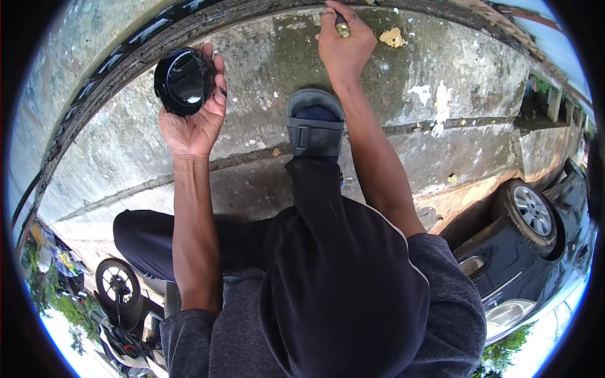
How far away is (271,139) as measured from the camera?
42.3 centimetres

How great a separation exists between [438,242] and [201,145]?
0.357 m

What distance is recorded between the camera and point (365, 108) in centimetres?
25.0

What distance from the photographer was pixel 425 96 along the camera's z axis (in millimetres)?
364

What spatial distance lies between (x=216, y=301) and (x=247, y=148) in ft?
1.069

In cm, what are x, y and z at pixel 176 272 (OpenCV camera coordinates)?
(-19.9, 13.8, 22.6)

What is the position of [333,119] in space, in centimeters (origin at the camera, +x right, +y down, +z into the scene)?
(5.4, -12.2, 36.3)

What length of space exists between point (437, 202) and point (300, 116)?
704 millimetres

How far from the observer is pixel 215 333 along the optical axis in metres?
0.168

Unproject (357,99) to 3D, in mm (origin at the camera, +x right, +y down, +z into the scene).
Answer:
(70, -112, 241)

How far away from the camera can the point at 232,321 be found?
0.187 meters

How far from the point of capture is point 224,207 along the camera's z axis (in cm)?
57.3

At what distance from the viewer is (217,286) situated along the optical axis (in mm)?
258

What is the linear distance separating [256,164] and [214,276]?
288 mm

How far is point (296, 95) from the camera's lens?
1.062 feet

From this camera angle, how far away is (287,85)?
33.7 centimetres
